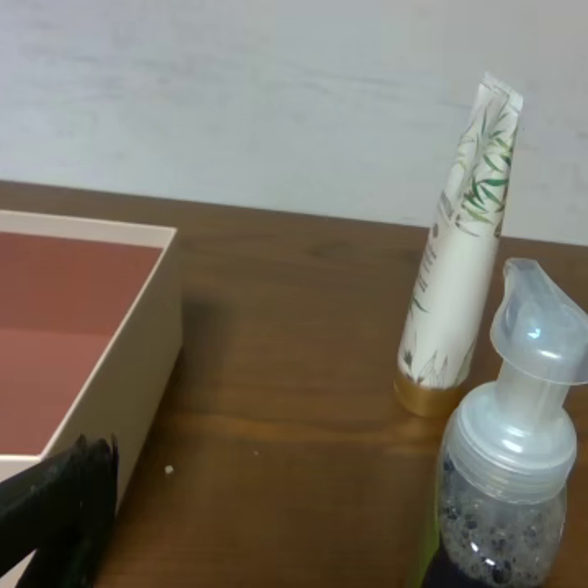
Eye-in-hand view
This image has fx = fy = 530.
Query: I need the distance between the fingertips and the bottle at pixel (508, 441).
A. 0.04 m B. 0.05 m C. 0.08 m D. 0.02 m
Result: C. 0.08 m
Query: How far do the fingertips need to slide left or right to match up with the white leaf-printed tube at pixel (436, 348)?
A. 0.04 m to the left B. 0.04 m to the right
Result: B. 0.04 m to the right
Query: What's the camera's distance to the white leaf-printed tube?
A. 0.33 m B. 0.13 m C. 0.21 m
Result: A. 0.33 m
